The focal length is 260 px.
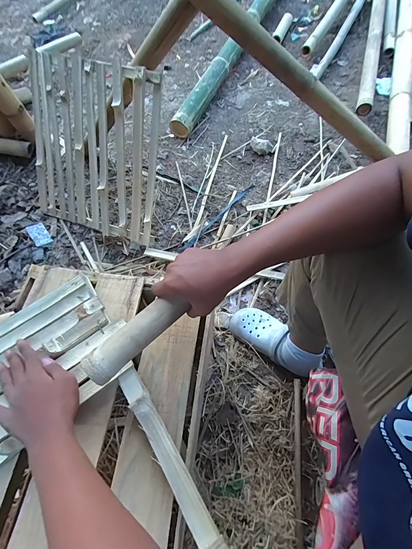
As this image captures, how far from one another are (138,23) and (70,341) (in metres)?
1.929

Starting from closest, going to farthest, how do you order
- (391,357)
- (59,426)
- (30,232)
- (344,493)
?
1. (59,426)
2. (391,357)
3. (344,493)
4. (30,232)

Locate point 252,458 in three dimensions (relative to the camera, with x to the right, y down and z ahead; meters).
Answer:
(0.115, 0.460, 0.663)

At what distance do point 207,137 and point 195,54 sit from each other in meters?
0.633

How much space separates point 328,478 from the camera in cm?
46.4

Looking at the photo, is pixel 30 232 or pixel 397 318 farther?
pixel 30 232

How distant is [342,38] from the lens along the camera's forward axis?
1.224m

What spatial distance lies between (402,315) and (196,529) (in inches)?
15.14

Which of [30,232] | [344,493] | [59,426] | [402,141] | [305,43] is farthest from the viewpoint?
[305,43]

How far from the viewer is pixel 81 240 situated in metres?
0.956

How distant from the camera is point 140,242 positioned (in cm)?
92.1

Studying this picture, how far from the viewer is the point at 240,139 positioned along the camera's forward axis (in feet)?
3.703

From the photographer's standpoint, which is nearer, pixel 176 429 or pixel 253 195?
pixel 176 429

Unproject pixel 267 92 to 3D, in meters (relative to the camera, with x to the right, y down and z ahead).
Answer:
(0.284, -0.844, 1.228)

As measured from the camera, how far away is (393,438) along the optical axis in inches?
11.33

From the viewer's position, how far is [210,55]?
138.5 cm

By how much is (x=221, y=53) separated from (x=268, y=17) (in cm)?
51.2

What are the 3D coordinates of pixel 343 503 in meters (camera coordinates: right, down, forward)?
(0.225, 0.373, 0.432)

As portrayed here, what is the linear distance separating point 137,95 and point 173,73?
858mm

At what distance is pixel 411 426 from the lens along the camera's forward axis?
0.864ft

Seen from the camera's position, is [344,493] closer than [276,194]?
Yes

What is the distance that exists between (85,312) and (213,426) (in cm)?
47.6

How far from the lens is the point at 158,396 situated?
0.430 m
